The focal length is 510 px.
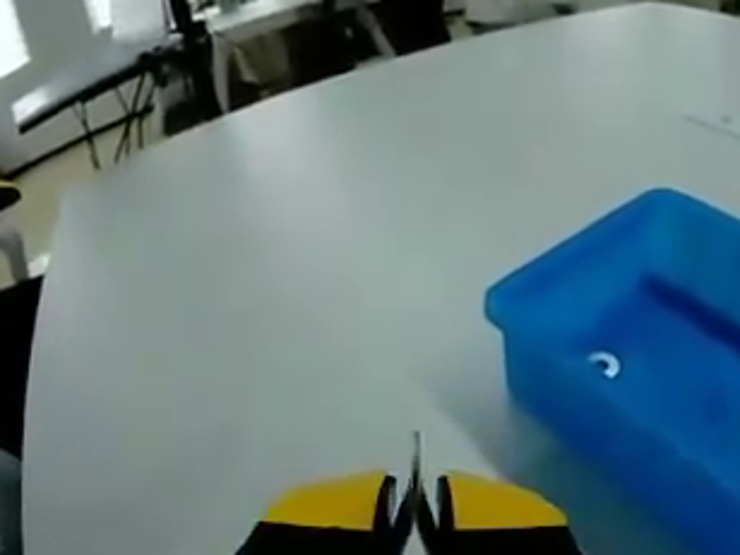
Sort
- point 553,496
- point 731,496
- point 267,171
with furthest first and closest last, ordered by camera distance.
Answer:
point 267,171
point 553,496
point 731,496

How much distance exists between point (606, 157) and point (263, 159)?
0.319 meters

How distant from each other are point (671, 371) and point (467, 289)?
119 millimetres

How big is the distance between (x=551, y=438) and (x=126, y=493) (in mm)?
191

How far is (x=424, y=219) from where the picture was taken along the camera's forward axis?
339mm

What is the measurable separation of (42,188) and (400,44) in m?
2.946

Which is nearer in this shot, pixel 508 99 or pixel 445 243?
pixel 445 243

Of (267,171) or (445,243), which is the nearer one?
(445,243)

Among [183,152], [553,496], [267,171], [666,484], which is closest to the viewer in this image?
[666,484]

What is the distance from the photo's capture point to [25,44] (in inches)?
126.60

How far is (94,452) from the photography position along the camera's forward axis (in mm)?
227

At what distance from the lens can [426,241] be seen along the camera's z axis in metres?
0.318

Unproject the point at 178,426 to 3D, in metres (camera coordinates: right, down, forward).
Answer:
(-0.096, 0.075, 0.235)

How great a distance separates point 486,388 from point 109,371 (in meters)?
0.217

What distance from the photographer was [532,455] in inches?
7.33

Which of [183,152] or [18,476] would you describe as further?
[183,152]

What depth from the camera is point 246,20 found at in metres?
1.831

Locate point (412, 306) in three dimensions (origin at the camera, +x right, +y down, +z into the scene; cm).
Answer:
(2.2, 1.6, 27.3)

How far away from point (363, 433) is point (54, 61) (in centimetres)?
454.6

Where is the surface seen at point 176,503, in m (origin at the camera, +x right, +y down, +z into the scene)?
(-0.086, 0.101, 0.198)

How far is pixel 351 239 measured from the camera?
0.338m

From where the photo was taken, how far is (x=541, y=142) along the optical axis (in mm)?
398

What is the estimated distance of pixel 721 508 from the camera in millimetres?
113
